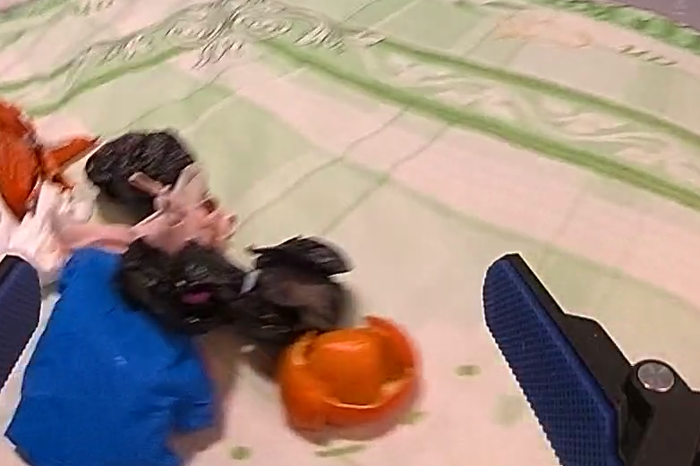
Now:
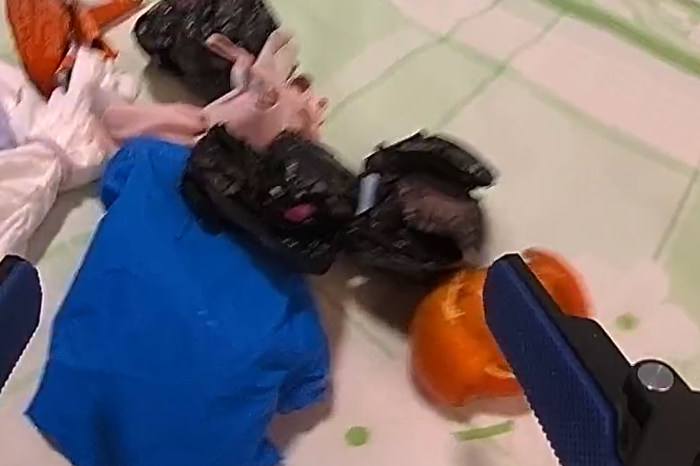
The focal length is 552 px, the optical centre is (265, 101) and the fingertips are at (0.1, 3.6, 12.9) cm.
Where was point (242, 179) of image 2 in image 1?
[158, 276]
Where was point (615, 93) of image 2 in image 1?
[483, 188]
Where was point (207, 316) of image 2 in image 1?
[121, 359]
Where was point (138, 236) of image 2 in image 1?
[80, 312]
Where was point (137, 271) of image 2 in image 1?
[80, 334]
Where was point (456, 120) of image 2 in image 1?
[342, 224]
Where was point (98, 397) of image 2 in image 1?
[53, 416]
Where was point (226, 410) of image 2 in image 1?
[133, 422]
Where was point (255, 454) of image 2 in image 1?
[156, 454]
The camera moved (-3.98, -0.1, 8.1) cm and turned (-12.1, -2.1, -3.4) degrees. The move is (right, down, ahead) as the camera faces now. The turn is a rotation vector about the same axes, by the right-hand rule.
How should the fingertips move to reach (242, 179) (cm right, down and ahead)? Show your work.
In image 1: (158, 276)
Lens distortion: too large to triangulate
Estimated depth ≈ 20.0 cm
Right of the camera = (x - centre x) × depth / focal length = (242 - 265) × 20.0 / 552 = -0.8 cm
Down from the camera = (y - centre y) × depth / focal length = (179 - 101) × 20.0 / 552 = 2.8 cm
Offset = (right, down, depth) - fingertips = (-0.8, 2.8, 20.0) - (0.1, 3.6, 12.9) = (-0.9, -0.8, 7.1) cm
Between the fingers? no
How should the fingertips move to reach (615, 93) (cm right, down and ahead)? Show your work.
In image 1: (483, 188)
Lens distortion: too large to triangulate
Estimated depth ≈ 27.0 cm
Right of the camera ≈ 20.1 cm
Down from the camera ≈ -0.5 cm
Offset = (right, down, depth) - fingertips = (20.1, -0.5, 27.0) - (0.1, 3.6, 12.9) = (20.0, -4.1, 14.1) cm
Between the fingers? no
